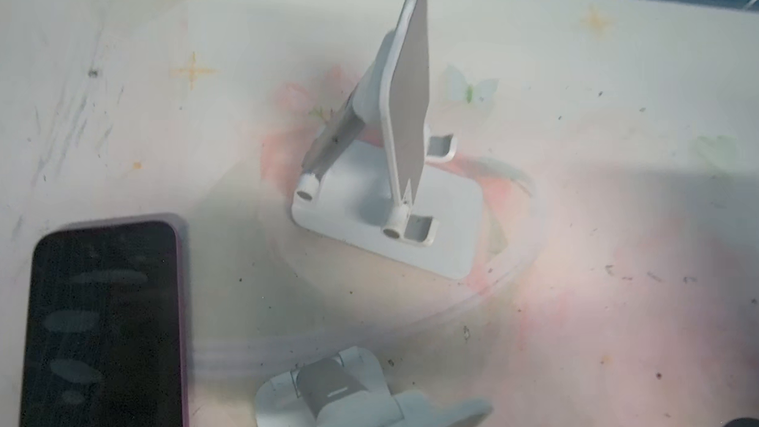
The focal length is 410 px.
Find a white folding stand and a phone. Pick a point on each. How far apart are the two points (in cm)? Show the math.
White folding stand: pixel (358, 199), depth ≈ 25.0 cm
Phone: pixel (101, 426), depth ≈ 19.0 cm
Difference across the image ≈ 15.8 cm
Depth difference = 25.0 - 19.0 = 6.0 cm
Distance = √(difference across the image² + depth difference²) = √(15.8² + 6.0²) = 16.9 cm
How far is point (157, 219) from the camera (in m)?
0.23
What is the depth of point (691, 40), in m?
0.36
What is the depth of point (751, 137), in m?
0.33
